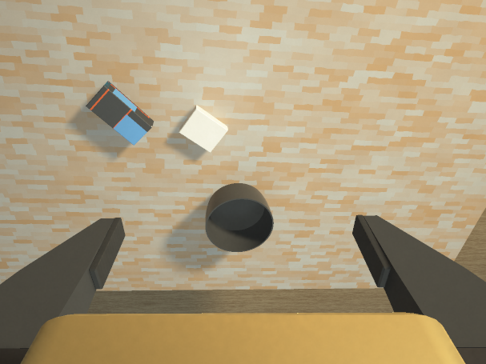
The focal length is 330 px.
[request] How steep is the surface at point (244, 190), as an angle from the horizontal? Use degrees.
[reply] About 85 deg
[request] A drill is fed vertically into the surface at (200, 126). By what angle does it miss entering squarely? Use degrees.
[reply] About 0 deg
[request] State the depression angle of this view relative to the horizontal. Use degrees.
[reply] About 58 deg
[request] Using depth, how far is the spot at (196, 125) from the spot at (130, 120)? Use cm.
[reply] About 8.6 cm
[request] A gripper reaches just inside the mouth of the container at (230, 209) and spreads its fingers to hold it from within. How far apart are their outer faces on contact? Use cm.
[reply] About 10.0 cm
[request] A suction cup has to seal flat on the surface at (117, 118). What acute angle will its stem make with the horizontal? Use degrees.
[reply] About 90 deg
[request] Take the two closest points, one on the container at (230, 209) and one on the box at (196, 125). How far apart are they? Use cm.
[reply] About 6.5 cm
